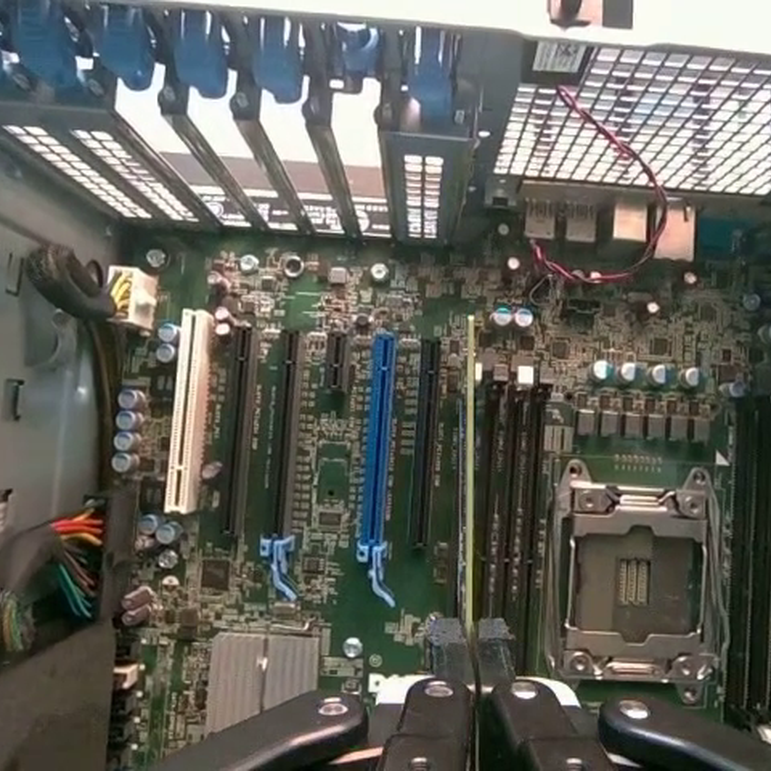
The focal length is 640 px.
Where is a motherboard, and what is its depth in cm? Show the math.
Position in the image: (378, 440)
Endpoints: (141, 499), (757, 485)
Size in pixels = sqrt((757 - 141)^2 + (499 - 485)^2) = 616 px
Physical size ≈ 27.2 cm
Depth = focal length * physical size / size in pixels = 640 * 27.2 / 616 = 28.3 cm
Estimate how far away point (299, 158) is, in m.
0.204
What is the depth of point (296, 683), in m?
0.266
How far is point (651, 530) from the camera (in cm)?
27.8
